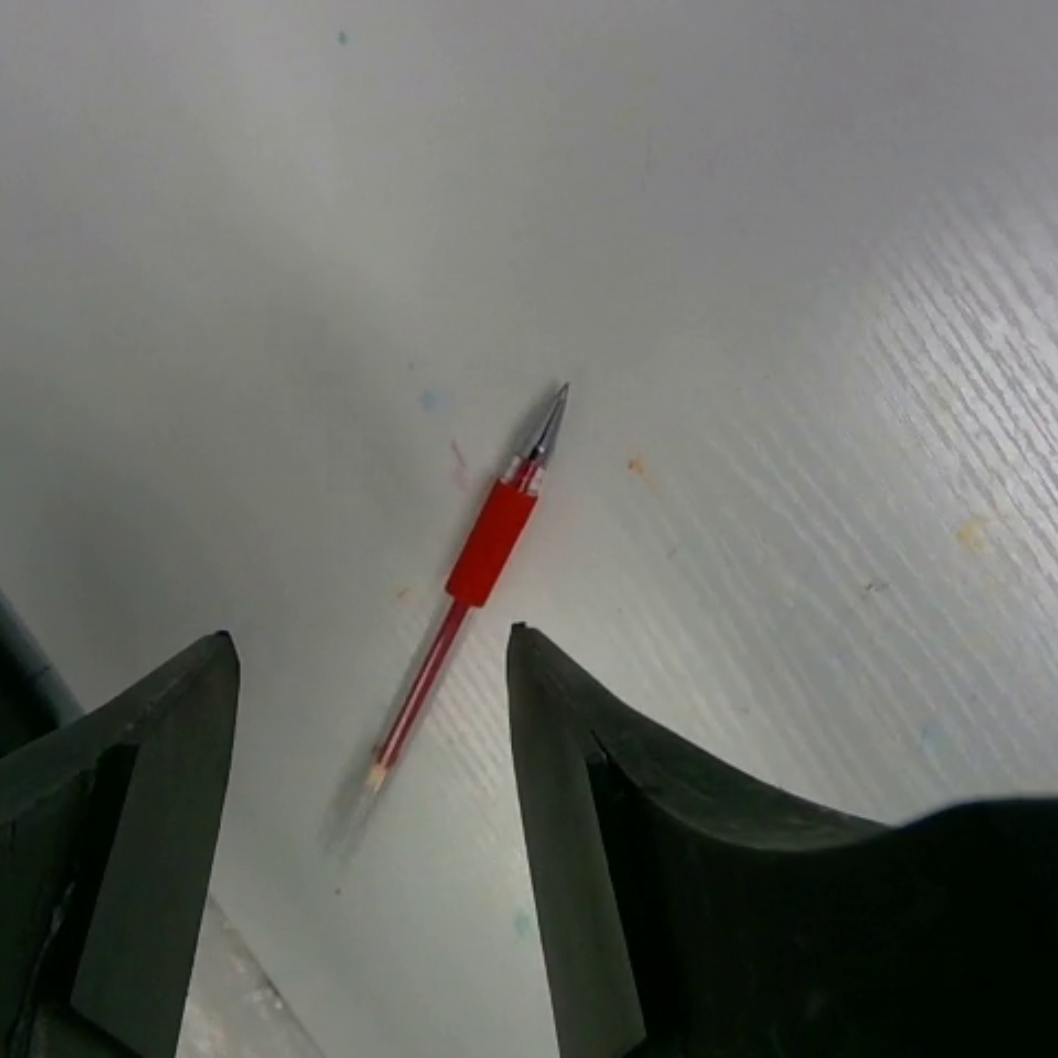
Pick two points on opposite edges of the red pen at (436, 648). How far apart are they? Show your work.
Actual span ≈ 11.4 cm
Edges: (366, 789), (567, 387)
Span in pixels = sqrt((567 - 366)^2 + (789 - 387)^2) = 449 px
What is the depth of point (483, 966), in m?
0.231
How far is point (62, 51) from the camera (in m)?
0.209
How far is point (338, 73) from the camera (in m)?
0.195
